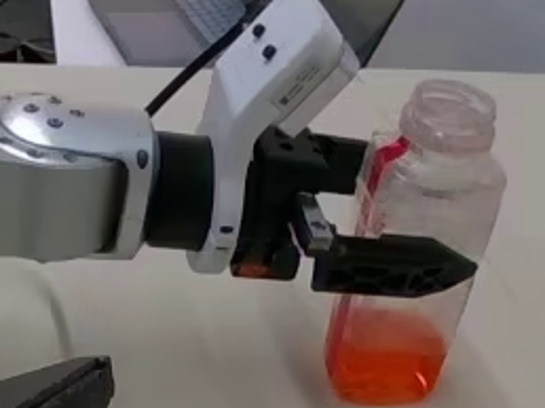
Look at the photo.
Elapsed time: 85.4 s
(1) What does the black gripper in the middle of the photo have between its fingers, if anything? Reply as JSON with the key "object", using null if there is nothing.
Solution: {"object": "clear bottle with orange-red liquid"}
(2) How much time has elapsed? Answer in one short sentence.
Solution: The elapsed time is 85.4 s.
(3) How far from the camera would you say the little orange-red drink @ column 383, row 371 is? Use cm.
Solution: 39.1 cm.
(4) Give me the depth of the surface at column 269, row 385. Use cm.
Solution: 40.2 cm.
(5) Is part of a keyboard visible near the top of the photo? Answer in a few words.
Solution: Yes, part of one is.
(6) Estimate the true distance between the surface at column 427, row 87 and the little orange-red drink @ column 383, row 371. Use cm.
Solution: 13.5 cm.
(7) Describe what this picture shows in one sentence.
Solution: A white and silver robot arm with a black gripper has its fingers around a clear, open bottle with some orange-red liquid in it, on a pale table.
